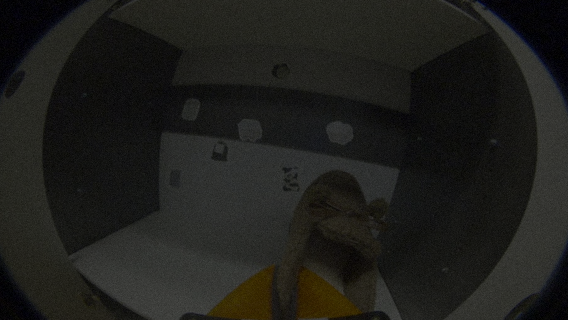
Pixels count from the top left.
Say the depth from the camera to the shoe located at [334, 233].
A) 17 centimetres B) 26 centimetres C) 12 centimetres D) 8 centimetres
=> C) 12 centimetres
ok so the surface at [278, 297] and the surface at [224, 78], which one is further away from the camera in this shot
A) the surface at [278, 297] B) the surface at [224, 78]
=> B) the surface at [224, 78]
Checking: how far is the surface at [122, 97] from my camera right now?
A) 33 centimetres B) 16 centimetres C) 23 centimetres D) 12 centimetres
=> C) 23 centimetres
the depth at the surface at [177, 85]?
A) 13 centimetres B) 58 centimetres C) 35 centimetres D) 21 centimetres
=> C) 35 centimetres
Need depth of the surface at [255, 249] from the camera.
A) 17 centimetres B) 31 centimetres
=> B) 31 centimetres
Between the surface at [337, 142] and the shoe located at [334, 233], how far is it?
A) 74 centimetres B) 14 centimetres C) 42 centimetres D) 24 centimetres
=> D) 24 centimetres
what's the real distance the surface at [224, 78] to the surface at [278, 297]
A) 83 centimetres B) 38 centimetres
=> B) 38 centimetres
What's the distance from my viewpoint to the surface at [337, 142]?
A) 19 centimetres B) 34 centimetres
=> B) 34 centimetres
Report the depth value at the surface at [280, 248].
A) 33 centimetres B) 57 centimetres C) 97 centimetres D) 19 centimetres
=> A) 33 centimetres
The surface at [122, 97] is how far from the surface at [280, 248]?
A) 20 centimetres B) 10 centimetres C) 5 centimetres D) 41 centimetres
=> D) 41 centimetres
